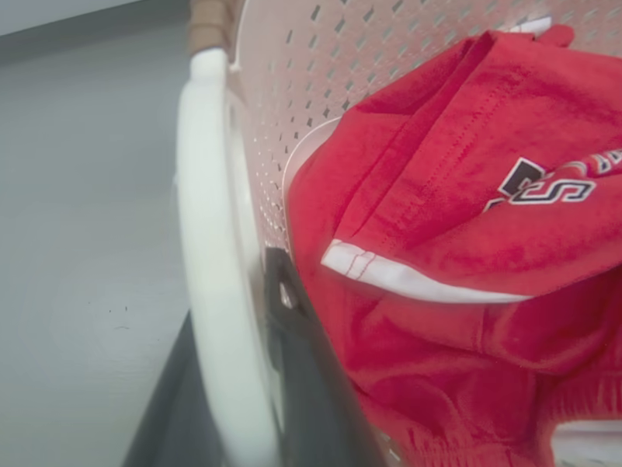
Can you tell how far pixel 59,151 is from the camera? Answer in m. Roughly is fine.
0.21 metres
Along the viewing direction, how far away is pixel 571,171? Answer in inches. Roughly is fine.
6 inches
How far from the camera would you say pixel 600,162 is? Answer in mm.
163 millimetres
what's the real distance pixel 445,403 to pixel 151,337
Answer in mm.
157 millimetres
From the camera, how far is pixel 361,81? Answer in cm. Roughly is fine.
20 centimetres
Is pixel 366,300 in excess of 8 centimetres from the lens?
yes
